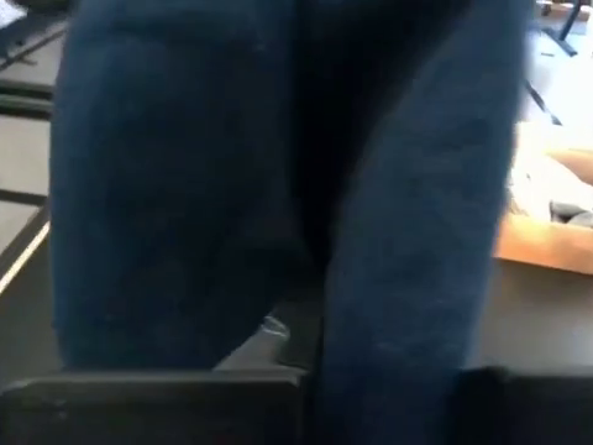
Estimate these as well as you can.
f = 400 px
Of the spot at pixel <337, 315> and the spot at pixel <162, 346>, the one sitting further away is the spot at pixel <162, 346>.
The range from the camera to the spot at pixel <117, 255> is nine centimetres.
Between the spot at pixel <21, 106> and the spot at pixel <116, 341>, the greater distance from the camera belongs to the spot at pixel <21, 106>.
